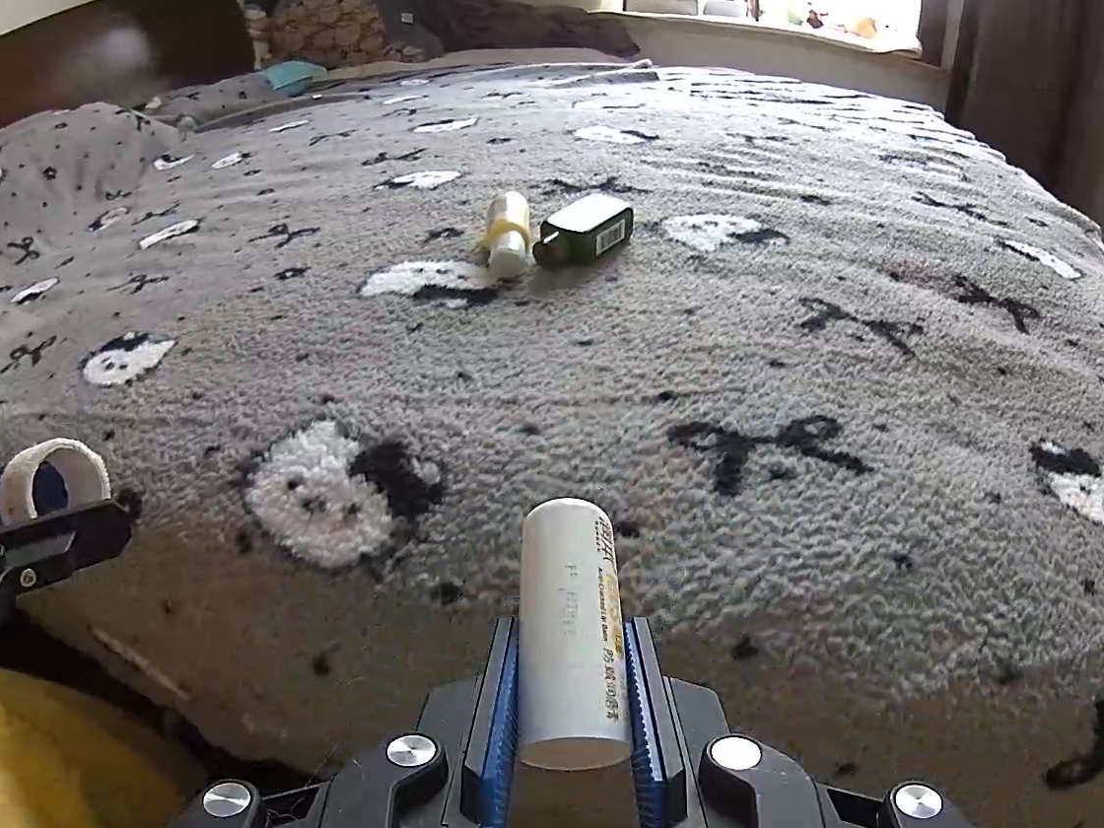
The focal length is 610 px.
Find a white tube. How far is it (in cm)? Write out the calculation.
Position in the image: (569, 600)
Opposite edges: (520, 634), (621, 634)
Size in pixels = 621 - 520 = 101 px
Real size: about 1.8 cm
Distance = focal length * real size / size in pixels = 610 * 1.8 / 101 = 10.9 cm
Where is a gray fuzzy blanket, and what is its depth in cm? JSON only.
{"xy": [925, 489], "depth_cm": 22.5}
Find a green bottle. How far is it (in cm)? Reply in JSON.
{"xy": [596, 222], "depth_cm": 37.8}
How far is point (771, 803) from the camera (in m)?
0.064
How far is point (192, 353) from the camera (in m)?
0.340
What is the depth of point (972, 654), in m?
0.177
